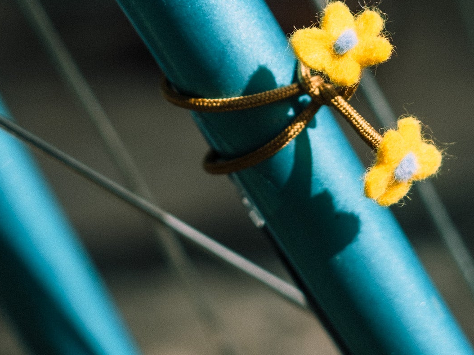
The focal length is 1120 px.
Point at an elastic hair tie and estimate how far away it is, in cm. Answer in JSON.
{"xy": [331, 90], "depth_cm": 20.8}
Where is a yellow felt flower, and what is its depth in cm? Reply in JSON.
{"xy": [342, 44], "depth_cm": 20.0}
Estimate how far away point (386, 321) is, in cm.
22.9
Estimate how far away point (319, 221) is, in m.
0.219
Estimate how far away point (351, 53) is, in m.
0.202
